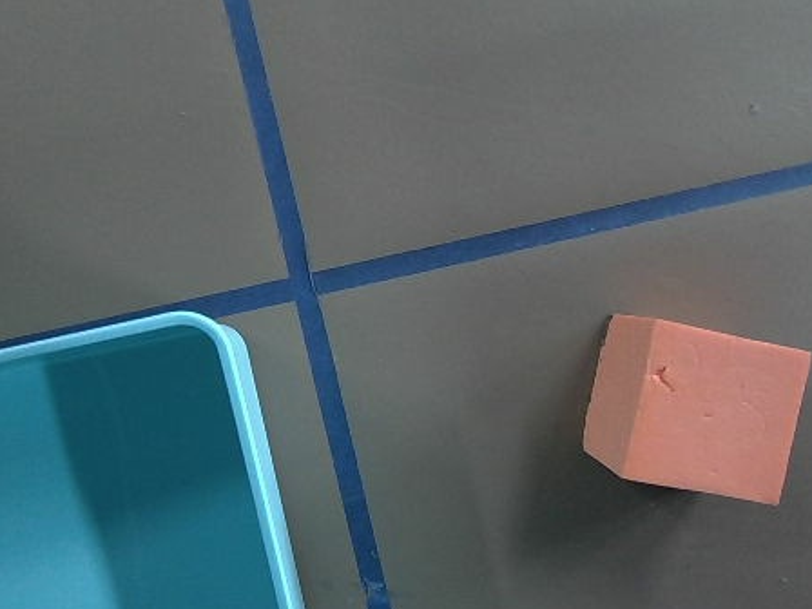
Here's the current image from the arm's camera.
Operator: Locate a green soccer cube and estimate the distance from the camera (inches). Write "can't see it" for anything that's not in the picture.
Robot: can't see it
